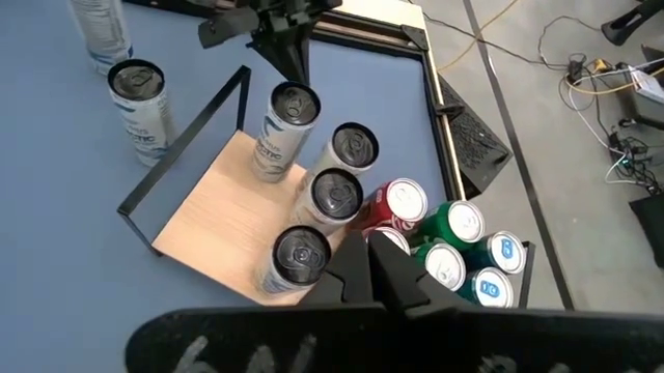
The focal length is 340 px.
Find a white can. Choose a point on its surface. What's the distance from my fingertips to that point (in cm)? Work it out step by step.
Where the fingertips would meet: pixel (369, 246), depth ≈ 10.9 cm
White can: pixel (93, 25), depth ≈ 40.5 cm
Forward = object depth − fingertip depth = 40.5 − 10.9 = 29.6 cm
Right of the fingertips ≈ -30.8 cm
Down from the fingertips ≈ -21.9 cm
Distance = √(forward² + right² + down²) = √(29.6² + (-30.8)² + (-21.9)²) = 48.0 cm
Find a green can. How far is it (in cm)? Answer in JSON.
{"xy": [452, 223], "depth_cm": 39.2}
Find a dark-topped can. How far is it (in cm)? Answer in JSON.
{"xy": [288, 273], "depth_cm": 27.8}
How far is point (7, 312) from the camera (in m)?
0.357
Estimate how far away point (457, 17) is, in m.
2.402
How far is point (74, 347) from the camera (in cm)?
36.3
